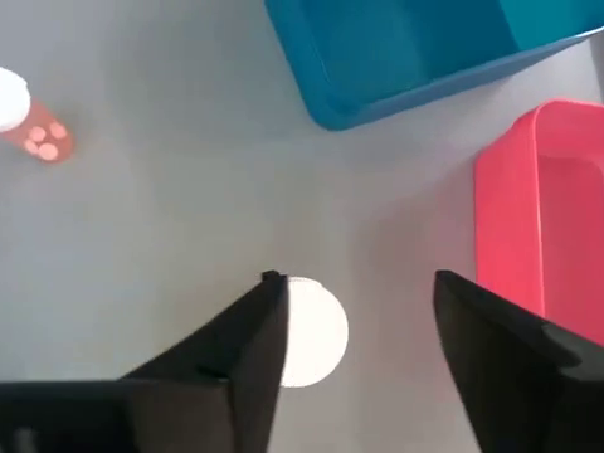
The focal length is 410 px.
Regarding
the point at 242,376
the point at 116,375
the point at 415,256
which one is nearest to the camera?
the point at 242,376

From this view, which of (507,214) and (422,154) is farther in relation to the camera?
(422,154)

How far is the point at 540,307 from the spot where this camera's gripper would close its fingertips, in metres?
0.139

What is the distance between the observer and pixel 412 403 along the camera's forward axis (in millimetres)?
244

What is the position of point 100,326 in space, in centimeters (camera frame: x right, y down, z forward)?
(-10.6, 5.3, 22.3)

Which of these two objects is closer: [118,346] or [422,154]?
[118,346]

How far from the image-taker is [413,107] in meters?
0.262

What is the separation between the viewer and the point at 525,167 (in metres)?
0.213

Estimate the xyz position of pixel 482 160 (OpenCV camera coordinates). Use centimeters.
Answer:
(11.8, -4.3, 25.7)

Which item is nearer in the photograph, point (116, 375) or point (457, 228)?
point (116, 375)

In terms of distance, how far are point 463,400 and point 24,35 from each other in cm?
27.6

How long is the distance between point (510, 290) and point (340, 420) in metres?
0.124

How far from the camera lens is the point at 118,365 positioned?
0.728 ft

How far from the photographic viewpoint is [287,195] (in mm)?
245

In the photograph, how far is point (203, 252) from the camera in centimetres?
23.5

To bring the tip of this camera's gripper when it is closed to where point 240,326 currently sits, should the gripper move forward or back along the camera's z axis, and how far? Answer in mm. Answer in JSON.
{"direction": "back", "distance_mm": 32}

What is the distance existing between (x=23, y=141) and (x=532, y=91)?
1.023ft

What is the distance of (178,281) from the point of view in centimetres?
23.1

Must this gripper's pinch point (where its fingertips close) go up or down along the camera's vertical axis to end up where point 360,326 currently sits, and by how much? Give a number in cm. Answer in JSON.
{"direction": "down", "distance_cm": 4.3}

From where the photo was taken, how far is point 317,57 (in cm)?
19.8

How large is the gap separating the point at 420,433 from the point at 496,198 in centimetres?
15.0

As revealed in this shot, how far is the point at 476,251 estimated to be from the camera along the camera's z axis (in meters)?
0.260

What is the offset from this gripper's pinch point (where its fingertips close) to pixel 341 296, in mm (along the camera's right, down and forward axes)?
(5, 24, 136)

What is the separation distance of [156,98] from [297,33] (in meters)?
0.090

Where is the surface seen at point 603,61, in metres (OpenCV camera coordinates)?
(0.233, -0.128, 0.294)

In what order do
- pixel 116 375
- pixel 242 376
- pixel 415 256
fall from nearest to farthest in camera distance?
pixel 242 376
pixel 116 375
pixel 415 256

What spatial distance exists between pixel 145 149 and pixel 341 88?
0.405ft
